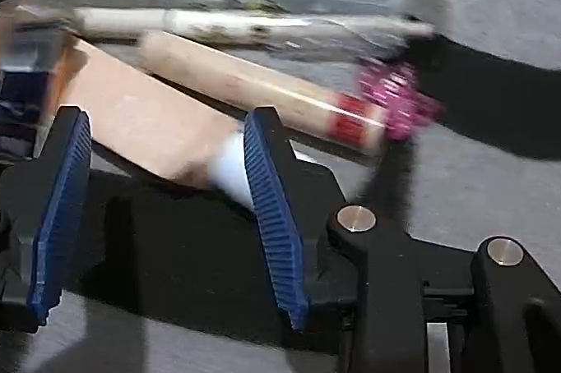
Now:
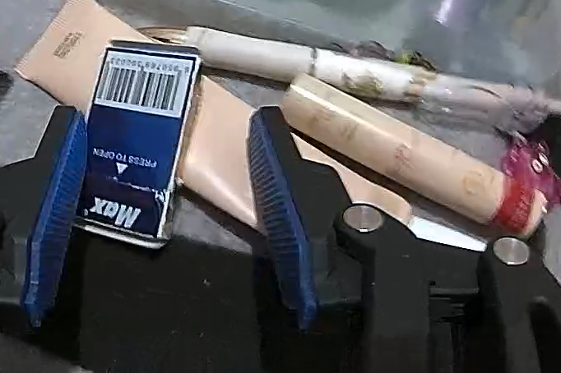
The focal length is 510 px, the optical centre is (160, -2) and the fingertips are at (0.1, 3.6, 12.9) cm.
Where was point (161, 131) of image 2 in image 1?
[37, 83]
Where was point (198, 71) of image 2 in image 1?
[71, 39]
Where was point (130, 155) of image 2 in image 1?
[25, 105]
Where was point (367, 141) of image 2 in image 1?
[202, 75]
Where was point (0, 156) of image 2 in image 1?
out of view
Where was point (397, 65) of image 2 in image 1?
[246, 12]
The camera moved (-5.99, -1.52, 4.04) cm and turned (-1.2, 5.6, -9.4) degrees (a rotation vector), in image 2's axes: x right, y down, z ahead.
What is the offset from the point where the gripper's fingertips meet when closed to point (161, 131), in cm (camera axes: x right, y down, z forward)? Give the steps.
Match in image 1: (37, 83)
Lens distortion: small
Without the rotation = (37, 83) rotated by (1.2, -5.6, 9.4) degrees = (-28, 49)
Parallax in x = -28 - 161 = -189 px
Pixels from centre = -28 - 160 = -188 px
Depth = (focal length * move right - pixels from centre * move ahead) / parallax = (510 * (-5.99) - (-188) * 4.04) / (-189) = (-3054.9 - (-759.52)) / (-189) = -2295.38 / (-189) = 12.1 cm
Right of the camera = (x - centre x) * depth / focal length = (161 - 160) * 12.1 / 510 = 0.0 cm
Down from the camera = (y - centre y) * depth / focal length = (131 - (-2)) * 12.1 / 510 = 3.2 cm
From the fingertips = (right, down, depth) - fingertips = (0.0, 3.2, 12.1) - (0.1, 3.6, 12.9) = (-0.1, -0.4, -0.8) cm
Would closing now pinch that exact spot? yes
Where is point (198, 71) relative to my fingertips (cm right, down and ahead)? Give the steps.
Match in image 1: (71, 39)
Lens distortion: small
Without the rotation = (71, 39) rotated by (1.2, -5.6, 9.4) degrees = (14, 10)
Parallax in x = 14 - 198 = -184 px
Pixels from centre = 14 - 160 = -146 px
Depth = (focal length * move right - pixels from centre * move ahead) / parallax = (510 * (-5.99) - (-146) * 4.04) / (-184) = (-3054.9 - (-589.84)) / (-184) = -2465.06 / (-184) = 13.4 cm
Right of the camera = (x - centre x) * depth / focal length = (198 - 160) * 13.4 / 510 = 1.0 cm
Down from the camera = (y - centre y) * depth / focal length = (71 - (-2)) * 13.4 / 510 = 1.9 cm
From the fingertips = (right, down, depth) - fingertips = (1.0, 1.9, 13.4) - (0.1, 3.6, 12.9) = (0.9, -1.7, 0.5) cm
Would closing now pinch that exact spot? maybe
